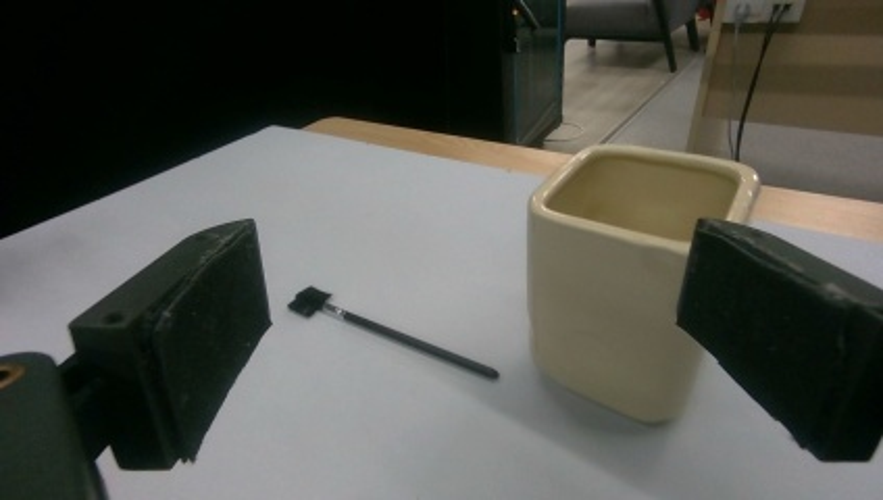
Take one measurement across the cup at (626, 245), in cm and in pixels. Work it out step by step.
Physical size ≈ 12.7 cm
Edges: (577, 392), (659, 151)
Size in pixels = √((659 - 577)² + (392 - 151)²) = 255 px
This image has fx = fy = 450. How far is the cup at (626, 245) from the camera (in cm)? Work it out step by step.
Distance from the camera = focal length × physical size / size in pixels = 450 × 12.7 / 255 = 22.4 cm
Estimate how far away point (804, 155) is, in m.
1.852
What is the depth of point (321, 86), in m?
1.064
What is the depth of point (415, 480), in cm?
21.0
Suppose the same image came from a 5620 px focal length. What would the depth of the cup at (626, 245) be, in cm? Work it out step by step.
Distance from the camera = focal length × physical size / size in pixels = 5620 × 12.7 / 255 = 279.9 cm
